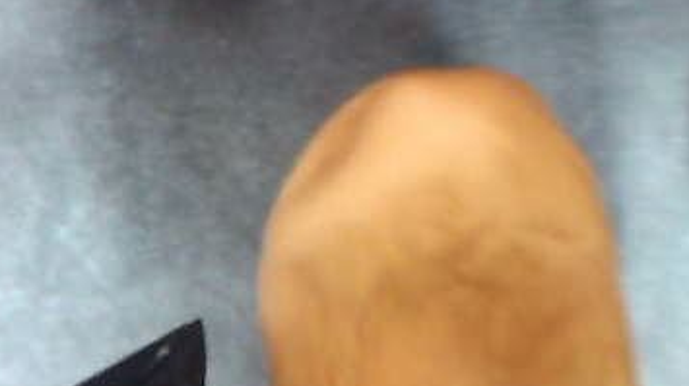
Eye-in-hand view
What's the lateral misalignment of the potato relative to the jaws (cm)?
0.2cm left

